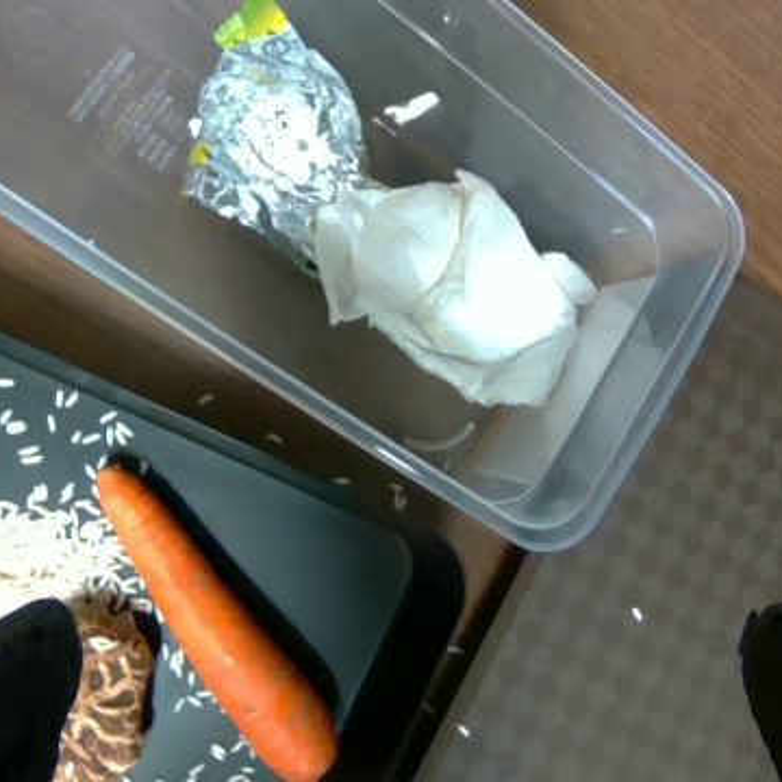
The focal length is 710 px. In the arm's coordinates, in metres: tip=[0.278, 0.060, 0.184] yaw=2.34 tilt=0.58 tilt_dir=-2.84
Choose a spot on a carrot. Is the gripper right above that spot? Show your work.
Carrot: pixel (207, 631)
Where the gripper would land: (277, 499)
Gap right in the picture: about -0.025 m
Gap up in the picture: about -0.045 m
Picture right, in the arm's axes = (cos(yaw), sin(yaw)) = (cos(2.34), sin(2.34)) = (-0.696, 0.718)
Picture up, in the arm's axes = (-sin(yaw), cos(yaw)) = (-0.718, -0.696)
Move = gap right * picture right + gap up * picture up = -0.025 * (-0.696, 0.718) + (-0.045) * (-0.718, -0.696) = (0.050, 0.013) m
New position = tip + move = (0.278, 0.060) + (0.050, 0.013) = (0.328, 0.073) m
Distance to move = sqrt(0.050^2 + 0.013^2) = 0.052 m
Lined up (within 0.02 m)? 0.052 >= 0.02, so no
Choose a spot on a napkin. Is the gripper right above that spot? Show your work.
Napkin: pixel (457, 283)
Where the gripper would land: (277, 499)
Gap right in the picture: about 0.062 m
Gap up in the picture: about 0.083 m
Picture right, in the arm's axes = (cos(yaw), sin(yaw)) = (cos(2.34), sin(2.34)) = (-0.696, 0.718)
Picture up, in the arm's axes = (-sin(yaw), cos(yaw)) = (-0.718, -0.696)
Move = gap right * picture right + gap up * picture up = 0.062 * (-0.696, 0.718) + 0.083 * (-0.718, -0.696) = (-0.103, -0.013) m
New position = tip + move = (0.278, 0.060) + (-0.103, -0.013) = (0.175, 0.047) m
Distance to move = sqrt((-0.103)^2 + (-0.013)^2) = 0.104 m
Lined up (within 0.02 m)? 0.104 >= 0.02, so no
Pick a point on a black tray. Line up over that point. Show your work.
Black tray: pixel (337, 533)
Where the gripper would land: (277, 499)
Gap right in the picture: about 0.025 m
Gap up in the picture: about -0.014 m
Picture right, in the arm's axes = (cos(yaw), sin(yaw)) = (cos(2.34), sin(2.34)) = (-0.696, 0.718)
Picture up, in the arm's axes = (-sin(yaw), cos(yaw)) = (-0.718, -0.696)
Move = gap right * picture right + gap up * picture up = 0.025 * (-0.696, 0.718) + (-0.014) * (-0.718, -0.696) = (-0.007, 0.028) m
New position = tip + move = (0.278, 0.060) + (-0.007, 0.028) = (0.271, 0.088) m
Distance to move = sqrt((-0.007)^2 + 0.028^2) = 0.029 m
Lined up to begin with (within 0.02 m)? 0.029 >= 0.02, so no
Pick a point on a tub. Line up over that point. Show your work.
Tub: pixel (631, 326)
Where the gripper would land: (277, 499)
Gap right in the picture: about 0.118 m
Gap up in the picture: about 0.066 m
Picture right, in the arm's axes = (cos(yaw), sin(yaw)) = (cos(2.34), sin(2.34)) = (-0.696, 0.718)
Picture up, in the arm's axes = (-sin(yaw), cos(yaw)) = (-0.718, -0.696)
Move = gap right * picture right + gap up * picture up = 0.118 * (-0.696, 0.718) + 0.066 * (-0.718, -0.696) = (-0.130, 0.039) m
New position = tip + move = (0.278, 0.060) + (-0.130, 0.039) = (0.148, 0.099) m
Distance to move = sqrt((-0.130)^2 + 0.039^2) = 0.136 m
Lined up to begin with (within 0.02 m)? 0.136 >= 0.02, so no
